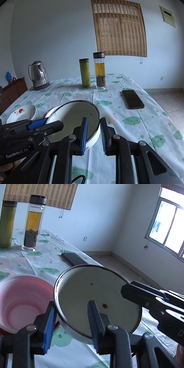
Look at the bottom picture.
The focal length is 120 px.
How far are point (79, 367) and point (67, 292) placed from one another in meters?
0.13

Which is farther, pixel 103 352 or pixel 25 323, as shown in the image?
pixel 25 323

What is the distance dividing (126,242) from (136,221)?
66.5 centimetres

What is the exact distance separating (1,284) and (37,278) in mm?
65

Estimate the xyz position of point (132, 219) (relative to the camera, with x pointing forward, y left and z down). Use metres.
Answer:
(3.000, -1.183, -1.534)

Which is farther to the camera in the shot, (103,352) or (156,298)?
(156,298)

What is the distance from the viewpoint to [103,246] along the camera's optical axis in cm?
316.6

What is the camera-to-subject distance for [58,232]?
6.685 ft

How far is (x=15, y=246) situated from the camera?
16.35 inches

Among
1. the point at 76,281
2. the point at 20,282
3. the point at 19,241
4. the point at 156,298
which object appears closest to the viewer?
the point at 156,298

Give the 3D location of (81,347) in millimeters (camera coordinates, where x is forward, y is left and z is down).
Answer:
(194, 14, 128)

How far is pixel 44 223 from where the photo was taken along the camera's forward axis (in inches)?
68.74

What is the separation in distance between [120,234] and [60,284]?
3.51m

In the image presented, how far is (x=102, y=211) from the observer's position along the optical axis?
2468 millimetres

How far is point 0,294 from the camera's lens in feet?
0.52

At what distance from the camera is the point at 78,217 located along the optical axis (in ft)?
7.05

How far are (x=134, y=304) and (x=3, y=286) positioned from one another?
20.2cm

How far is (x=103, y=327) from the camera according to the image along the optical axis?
8.2cm

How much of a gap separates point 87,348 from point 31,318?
0.378ft

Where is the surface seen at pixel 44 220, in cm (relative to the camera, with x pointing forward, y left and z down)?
(171.9, 73.3, -90.1)

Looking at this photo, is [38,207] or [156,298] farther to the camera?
[38,207]

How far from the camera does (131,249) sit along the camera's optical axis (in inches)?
126.61

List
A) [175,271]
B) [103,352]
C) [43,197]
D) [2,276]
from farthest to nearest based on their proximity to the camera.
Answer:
[175,271], [43,197], [2,276], [103,352]
